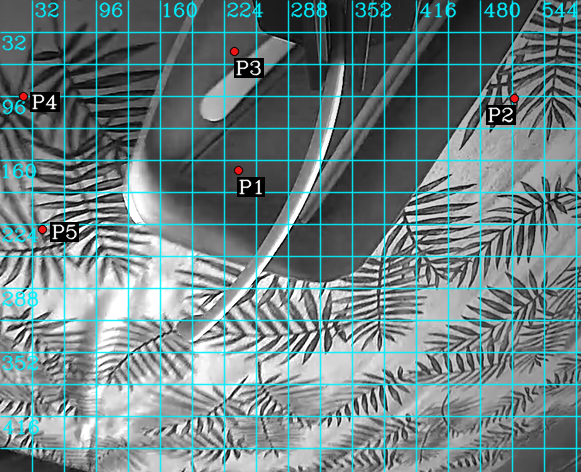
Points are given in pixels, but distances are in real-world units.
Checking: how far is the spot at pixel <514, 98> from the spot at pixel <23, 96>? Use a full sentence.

The 3D distance between the spot at pixel <514, 98> and the spot at pixel <23, 96> comes to 28 centimetres.

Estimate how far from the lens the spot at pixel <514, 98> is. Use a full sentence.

The spot at pixel <514, 98> appears at a camera distance of 24 centimetres.

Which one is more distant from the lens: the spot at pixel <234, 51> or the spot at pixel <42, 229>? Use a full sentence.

Of the two, the spot at pixel <234, 51> and the spot at pixel <42, 229>, the farther is the spot at pixel <42, 229>.

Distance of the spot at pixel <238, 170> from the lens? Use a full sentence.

The camera is separated from the spot at pixel <238, 170> by 25 centimetres.

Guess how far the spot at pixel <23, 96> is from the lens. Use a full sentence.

In this image, the depth of the spot at pixel <23, 96> is roughly 21 centimetres.

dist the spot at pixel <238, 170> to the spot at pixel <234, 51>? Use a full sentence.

The Euclidean distance from the spot at pixel <238, 170> to the spot at pixel <234, 51> measures 6 centimetres.

